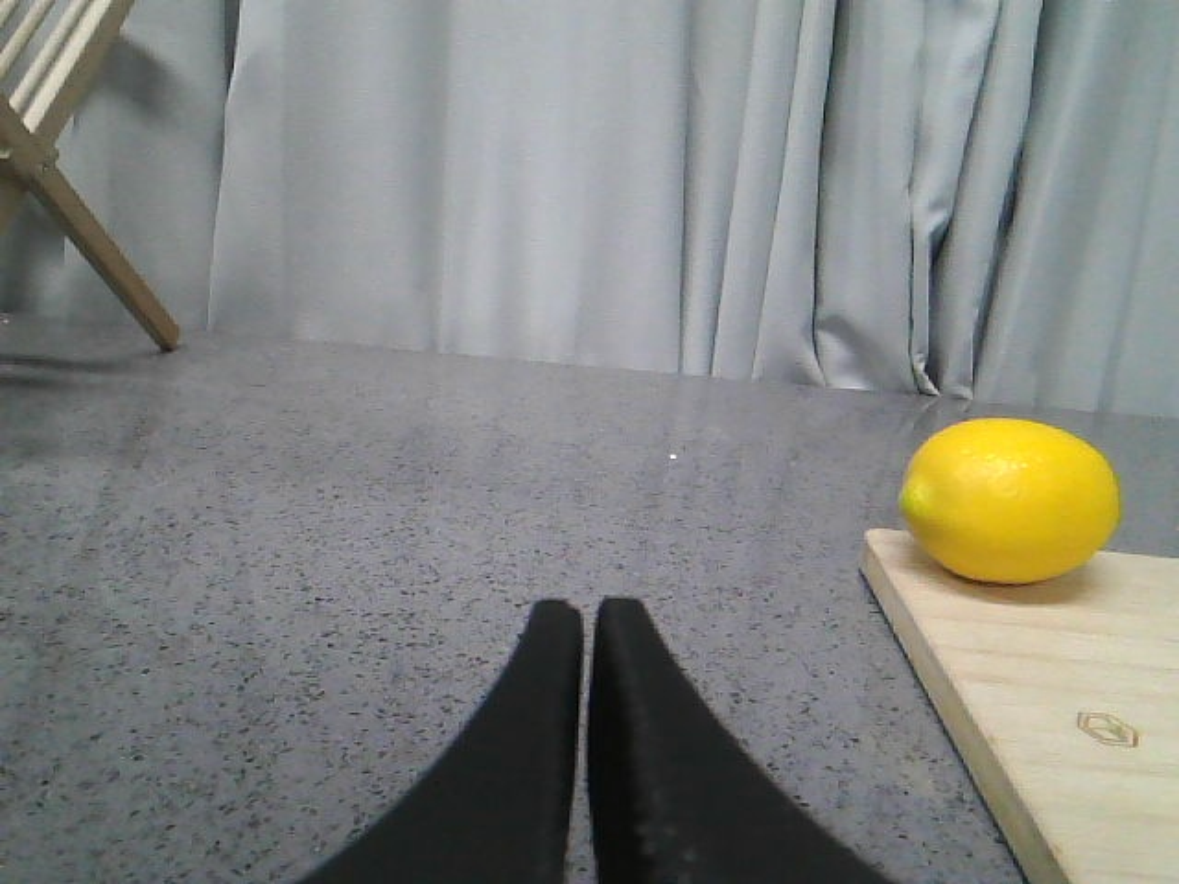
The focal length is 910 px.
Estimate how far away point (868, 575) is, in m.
0.388
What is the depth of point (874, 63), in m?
0.643
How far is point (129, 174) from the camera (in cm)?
68.0
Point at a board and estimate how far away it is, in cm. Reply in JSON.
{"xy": [1050, 680], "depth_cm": 29.8}
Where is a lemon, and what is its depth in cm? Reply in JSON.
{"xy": [1008, 498], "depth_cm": 33.3}
